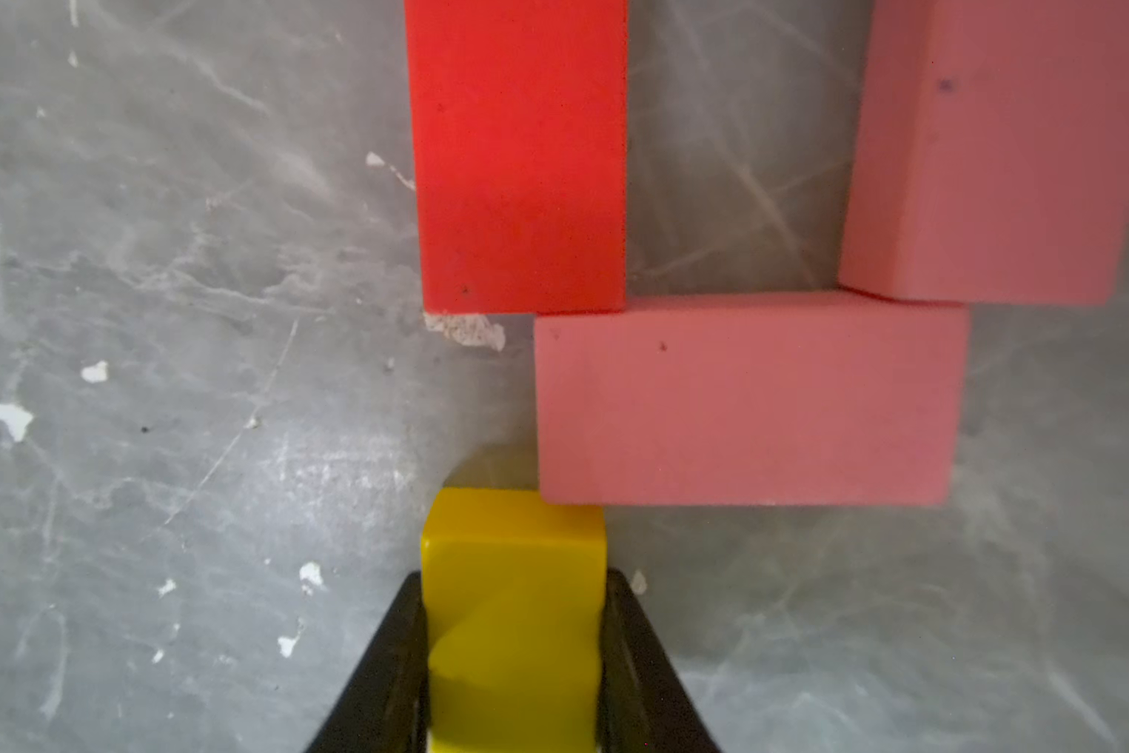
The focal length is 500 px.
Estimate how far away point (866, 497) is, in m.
0.074
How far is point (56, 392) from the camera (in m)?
0.096
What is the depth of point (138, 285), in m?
0.091
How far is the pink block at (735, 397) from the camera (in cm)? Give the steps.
Actual size ≈ 5.9 cm
Opposite edges: (536, 397), (961, 398)
Apparent size = sqrt((961 - 536)^2 + (398 - 397)^2) = 425 px
Distance from the camera = focal length * actual size / apparent size = 500 * 5.9 / 425 = 6.9 cm
